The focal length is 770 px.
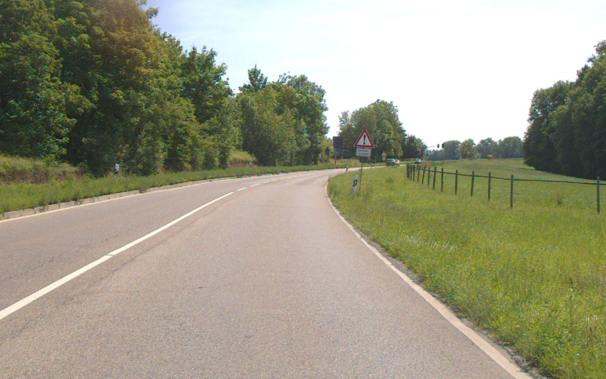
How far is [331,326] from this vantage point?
698 cm

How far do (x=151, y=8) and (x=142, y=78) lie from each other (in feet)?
14.7

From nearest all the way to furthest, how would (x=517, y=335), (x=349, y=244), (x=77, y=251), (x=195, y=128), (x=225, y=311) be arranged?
(x=517, y=335) → (x=225, y=311) → (x=77, y=251) → (x=349, y=244) → (x=195, y=128)

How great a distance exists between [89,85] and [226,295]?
3789 centimetres

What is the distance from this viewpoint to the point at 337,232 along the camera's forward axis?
16.3 m

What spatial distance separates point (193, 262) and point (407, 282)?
3.08m

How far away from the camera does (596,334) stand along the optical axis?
244 inches

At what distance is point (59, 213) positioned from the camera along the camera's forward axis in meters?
18.7

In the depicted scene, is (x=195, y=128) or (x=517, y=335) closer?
(x=517, y=335)

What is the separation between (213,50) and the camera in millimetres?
73607

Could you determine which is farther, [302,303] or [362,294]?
[362,294]

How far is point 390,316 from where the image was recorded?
24.8 ft

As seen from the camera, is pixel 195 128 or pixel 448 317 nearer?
pixel 448 317

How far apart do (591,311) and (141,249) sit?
7513mm

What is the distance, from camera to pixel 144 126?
46.3 m

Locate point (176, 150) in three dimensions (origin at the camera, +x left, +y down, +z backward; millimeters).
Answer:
(9479, -2801, -56635)

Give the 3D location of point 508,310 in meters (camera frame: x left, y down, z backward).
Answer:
(-1.89, 1.06, -7.23)

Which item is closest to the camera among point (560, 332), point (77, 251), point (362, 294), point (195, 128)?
point (560, 332)

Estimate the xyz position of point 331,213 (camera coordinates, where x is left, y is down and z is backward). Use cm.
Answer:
(-79, 65, -2160)

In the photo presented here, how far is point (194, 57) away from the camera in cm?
7267

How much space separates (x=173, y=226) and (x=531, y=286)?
9.79 m

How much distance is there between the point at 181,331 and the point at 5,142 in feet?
96.9

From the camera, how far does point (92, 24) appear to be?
139ft
